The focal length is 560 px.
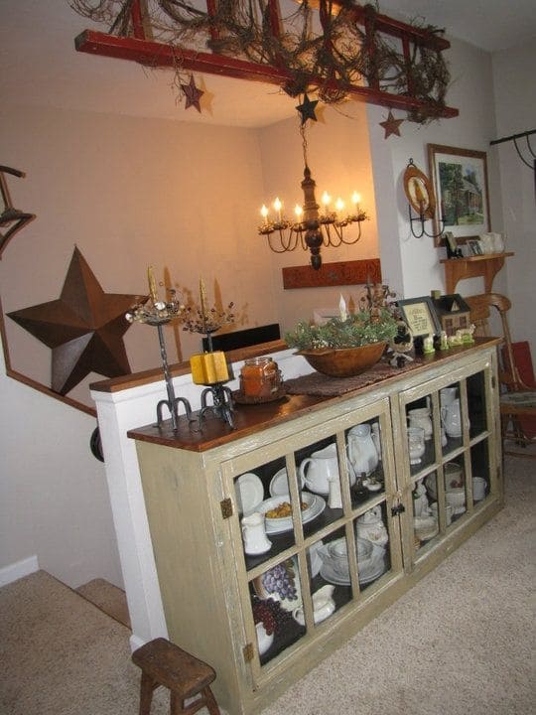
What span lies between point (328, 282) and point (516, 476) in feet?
7.01

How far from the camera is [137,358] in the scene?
4.15m

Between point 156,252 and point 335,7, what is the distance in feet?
7.30

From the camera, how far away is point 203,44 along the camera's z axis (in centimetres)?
292

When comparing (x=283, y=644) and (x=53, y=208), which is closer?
(x=283, y=644)

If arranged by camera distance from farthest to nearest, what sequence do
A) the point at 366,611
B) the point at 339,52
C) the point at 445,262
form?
the point at 445,262 → the point at 339,52 → the point at 366,611

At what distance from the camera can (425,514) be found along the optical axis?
2.38 meters

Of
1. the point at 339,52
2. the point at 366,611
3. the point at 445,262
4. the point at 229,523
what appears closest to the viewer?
the point at 229,523

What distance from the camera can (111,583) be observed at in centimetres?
305

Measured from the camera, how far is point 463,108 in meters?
3.44

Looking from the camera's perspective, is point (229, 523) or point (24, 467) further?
point (24, 467)

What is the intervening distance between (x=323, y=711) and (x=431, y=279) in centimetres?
227

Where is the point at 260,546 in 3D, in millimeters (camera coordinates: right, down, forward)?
(-23, 584, 1719)

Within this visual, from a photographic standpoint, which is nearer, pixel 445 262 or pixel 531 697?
pixel 531 697

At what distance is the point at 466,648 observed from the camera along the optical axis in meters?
1.87

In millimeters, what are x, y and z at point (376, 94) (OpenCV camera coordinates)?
(529, -1277, 2709)

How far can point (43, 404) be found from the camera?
271cm

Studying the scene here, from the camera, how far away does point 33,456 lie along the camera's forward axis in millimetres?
2697

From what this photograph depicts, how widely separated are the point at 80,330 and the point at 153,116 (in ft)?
5.74

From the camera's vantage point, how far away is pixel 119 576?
3176 mm

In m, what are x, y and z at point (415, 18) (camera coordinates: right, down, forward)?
(0.82, -1.88, 3.09)

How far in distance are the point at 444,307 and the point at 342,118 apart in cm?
216

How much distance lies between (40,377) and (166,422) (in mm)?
2201
